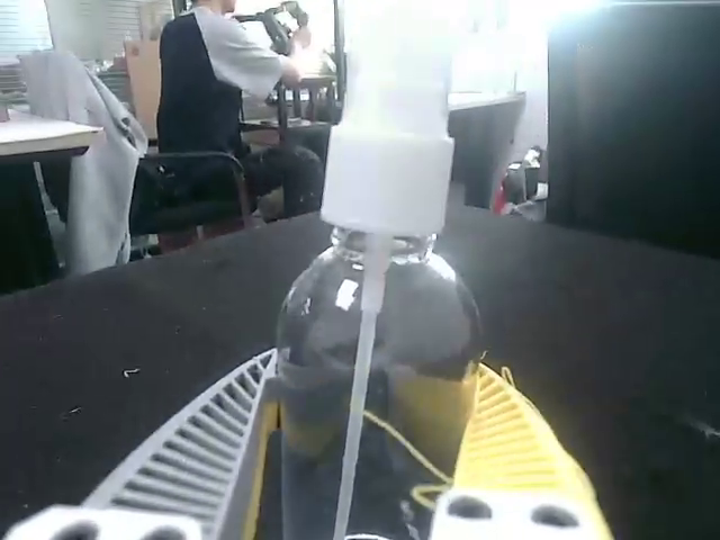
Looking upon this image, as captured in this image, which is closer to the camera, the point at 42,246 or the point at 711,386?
the point at 711,386

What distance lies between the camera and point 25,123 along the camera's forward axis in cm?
129.5

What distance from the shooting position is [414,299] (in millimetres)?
98

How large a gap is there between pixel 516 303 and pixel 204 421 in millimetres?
245

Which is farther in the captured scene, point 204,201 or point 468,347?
point 204,201

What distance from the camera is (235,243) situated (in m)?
0.41

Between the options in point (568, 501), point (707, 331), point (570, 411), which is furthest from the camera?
point (707, 331)

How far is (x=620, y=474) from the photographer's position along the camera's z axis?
183 millimetres

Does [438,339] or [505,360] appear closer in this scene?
[438,339]

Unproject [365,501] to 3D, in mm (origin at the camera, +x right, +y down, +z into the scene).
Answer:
(4, 48, 103)

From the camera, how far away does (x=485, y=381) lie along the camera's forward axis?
0.367ft

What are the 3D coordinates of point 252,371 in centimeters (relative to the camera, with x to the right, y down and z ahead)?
(-2.1, 2.4, 11.3)

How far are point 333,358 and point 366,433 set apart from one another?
0.052ft

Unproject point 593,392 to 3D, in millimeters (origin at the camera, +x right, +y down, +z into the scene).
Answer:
(108, 57, 227)

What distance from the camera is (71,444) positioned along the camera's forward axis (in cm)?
20.0

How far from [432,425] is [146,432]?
0.485 feet

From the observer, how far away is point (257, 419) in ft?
0.33

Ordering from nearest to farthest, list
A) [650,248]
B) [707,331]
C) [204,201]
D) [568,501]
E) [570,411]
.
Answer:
[568,501]
[570,411]
[707,331]
[650,248]
[204,201]

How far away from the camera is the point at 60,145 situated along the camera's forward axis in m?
1.11

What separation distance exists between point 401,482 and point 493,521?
0.03m

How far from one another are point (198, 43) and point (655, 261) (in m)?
1.58

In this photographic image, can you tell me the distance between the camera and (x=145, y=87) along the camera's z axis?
2.33 metres
